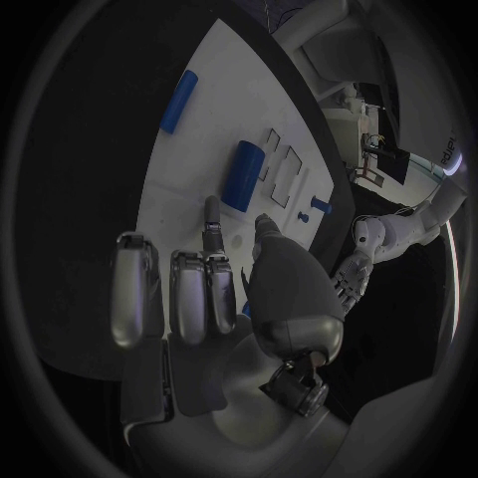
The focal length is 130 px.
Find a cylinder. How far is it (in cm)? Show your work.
Position in the image: (248, 161)
Endpoints: (229, 171), (256, 180)
Size in pixels = √((256 - 229)² + (180 - 171)²) = 28 px
Real size ≈ 3.0 cm
Distance = focal length · real size / size in pixels = 130 · 3.0 / 28 = 13.9 cm
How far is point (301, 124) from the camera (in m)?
0.177
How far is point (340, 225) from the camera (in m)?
0.424
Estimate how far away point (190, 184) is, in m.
0.135
